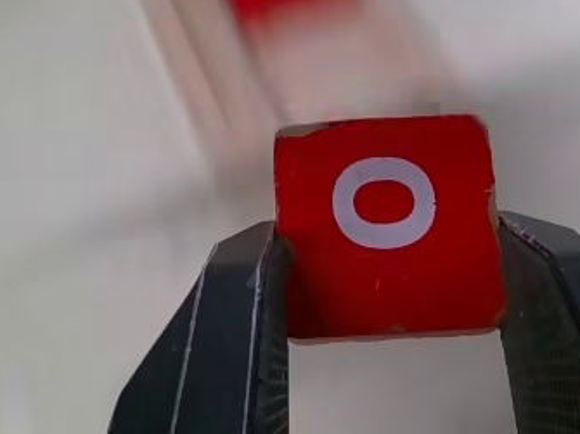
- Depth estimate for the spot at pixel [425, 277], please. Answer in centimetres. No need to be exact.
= 9
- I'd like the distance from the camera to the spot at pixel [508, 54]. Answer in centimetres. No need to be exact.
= 17
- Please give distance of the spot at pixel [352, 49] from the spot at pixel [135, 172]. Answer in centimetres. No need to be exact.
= 6
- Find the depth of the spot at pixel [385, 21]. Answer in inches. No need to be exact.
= 7
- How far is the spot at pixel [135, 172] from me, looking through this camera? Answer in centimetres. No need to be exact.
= 16
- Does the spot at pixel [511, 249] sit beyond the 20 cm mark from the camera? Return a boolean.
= false
